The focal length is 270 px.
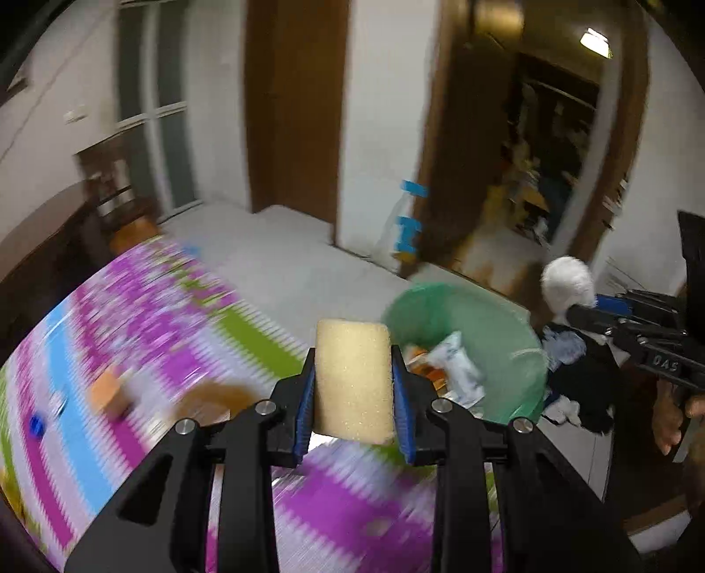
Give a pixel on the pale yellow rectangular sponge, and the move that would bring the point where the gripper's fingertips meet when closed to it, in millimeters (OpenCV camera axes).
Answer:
(354, 381), offset (0, 0, -31)

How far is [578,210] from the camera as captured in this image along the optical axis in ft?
3.664

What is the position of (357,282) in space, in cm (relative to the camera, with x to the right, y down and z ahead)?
(1.4, -5.4, 151.0)

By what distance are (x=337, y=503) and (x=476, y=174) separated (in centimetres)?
194.0

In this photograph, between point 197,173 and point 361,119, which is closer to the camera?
point 361,119

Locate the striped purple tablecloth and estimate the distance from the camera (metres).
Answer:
[145,318], 0.302 metres

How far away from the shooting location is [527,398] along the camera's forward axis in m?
0.289

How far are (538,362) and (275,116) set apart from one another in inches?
83.40

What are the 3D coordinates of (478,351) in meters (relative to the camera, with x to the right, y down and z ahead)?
(0.215, 0.102, 0.430)

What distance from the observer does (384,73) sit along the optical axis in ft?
3.079

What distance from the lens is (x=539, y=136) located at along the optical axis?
7.657ft

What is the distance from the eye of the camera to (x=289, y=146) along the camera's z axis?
5.764ft

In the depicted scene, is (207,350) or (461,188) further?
(461,188)

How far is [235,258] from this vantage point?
160.4 cm

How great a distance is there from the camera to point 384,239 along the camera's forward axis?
4.930 feet

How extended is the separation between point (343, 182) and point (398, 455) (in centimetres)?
145.1

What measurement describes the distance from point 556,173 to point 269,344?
2601 millimetres

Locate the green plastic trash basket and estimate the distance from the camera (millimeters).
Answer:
(493, 326), 402 millimeters

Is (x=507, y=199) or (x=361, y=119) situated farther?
(x=507, y=199)

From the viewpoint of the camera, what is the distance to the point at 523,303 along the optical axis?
1483 millimetres
